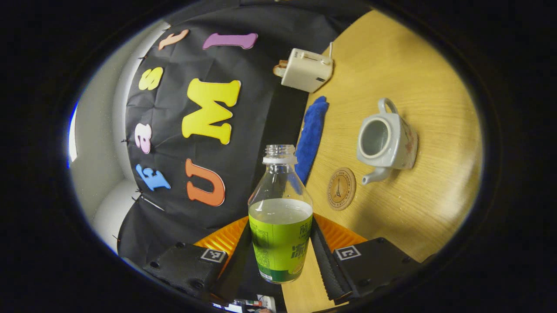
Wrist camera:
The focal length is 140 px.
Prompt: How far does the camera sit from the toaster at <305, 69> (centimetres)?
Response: 32.8

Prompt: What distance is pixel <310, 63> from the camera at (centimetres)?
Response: 31.2

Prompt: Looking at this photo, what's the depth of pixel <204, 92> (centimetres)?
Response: 49.7

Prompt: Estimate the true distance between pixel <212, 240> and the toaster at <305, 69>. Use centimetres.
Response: 46.9

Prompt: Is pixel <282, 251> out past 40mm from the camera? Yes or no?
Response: Yes

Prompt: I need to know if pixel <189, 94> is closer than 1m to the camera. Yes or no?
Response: Yes

